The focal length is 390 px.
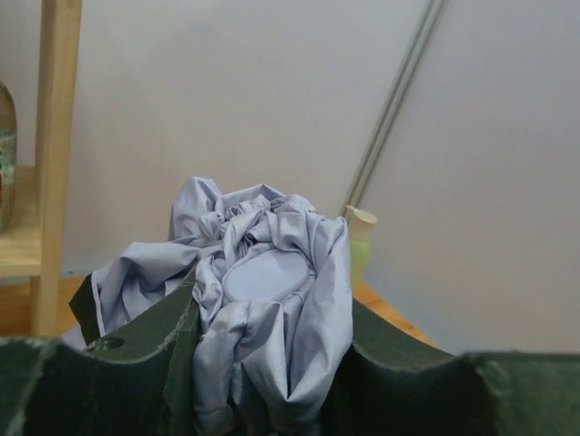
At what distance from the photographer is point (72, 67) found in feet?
0.839

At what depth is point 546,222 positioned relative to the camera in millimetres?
686

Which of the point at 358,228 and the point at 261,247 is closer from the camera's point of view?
the point at 261,247

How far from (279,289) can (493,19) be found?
0.829 metres

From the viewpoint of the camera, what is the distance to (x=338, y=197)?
97.1 centimetres

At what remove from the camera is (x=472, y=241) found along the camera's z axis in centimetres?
78.4

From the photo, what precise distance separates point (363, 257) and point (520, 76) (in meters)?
0.421

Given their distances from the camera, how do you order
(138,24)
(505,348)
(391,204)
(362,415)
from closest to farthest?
(362,415) < (138,24) < (505,348) < (391,204)

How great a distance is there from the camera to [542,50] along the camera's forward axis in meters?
0.681

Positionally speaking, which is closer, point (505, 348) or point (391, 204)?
point (505, 348)

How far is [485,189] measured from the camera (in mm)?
761

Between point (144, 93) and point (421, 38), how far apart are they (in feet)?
1.902

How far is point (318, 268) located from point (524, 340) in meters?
0.762

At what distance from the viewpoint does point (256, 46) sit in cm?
64.2

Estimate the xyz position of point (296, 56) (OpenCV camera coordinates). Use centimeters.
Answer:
(1.0, -28.5, 69.7)

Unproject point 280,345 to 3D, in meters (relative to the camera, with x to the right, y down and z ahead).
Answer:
(-0.002, 0.027, 0.084)

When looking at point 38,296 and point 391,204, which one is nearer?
point 38,296

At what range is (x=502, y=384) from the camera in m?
0.035

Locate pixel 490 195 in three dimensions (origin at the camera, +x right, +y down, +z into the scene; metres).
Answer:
(0.373, -0.041, 0.756)

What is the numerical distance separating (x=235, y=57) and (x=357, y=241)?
39.3 centimetres

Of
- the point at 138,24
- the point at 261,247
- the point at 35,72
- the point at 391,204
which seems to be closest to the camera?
the point at 261,247

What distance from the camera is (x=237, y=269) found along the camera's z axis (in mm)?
105

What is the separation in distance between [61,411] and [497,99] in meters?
0.841
